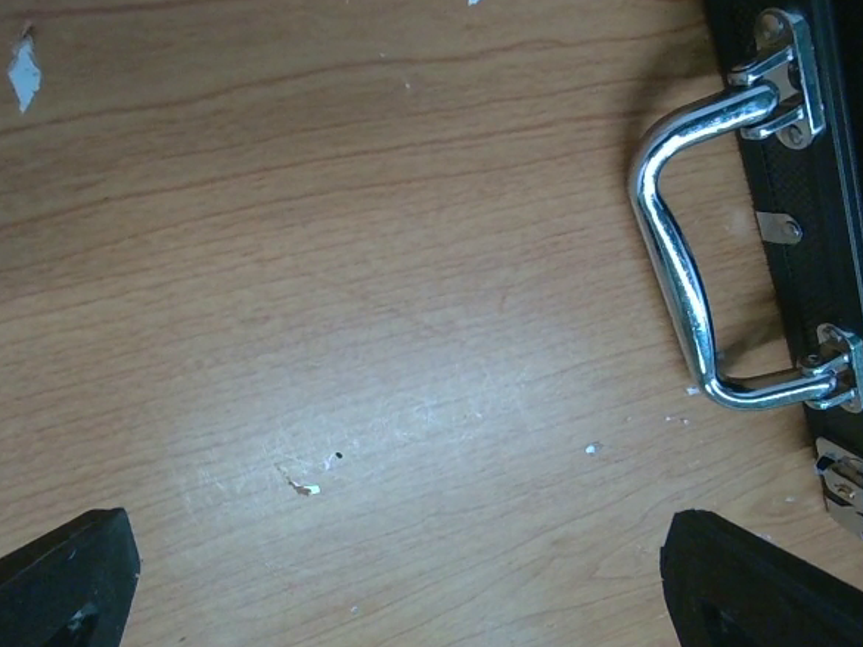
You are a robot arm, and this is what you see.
Compute the distance from the fingertips to the silver latch near (782, 62).
(A) 27.5 centimeters (B) 52.4 centimeters (C) 14.4 centimeters
C
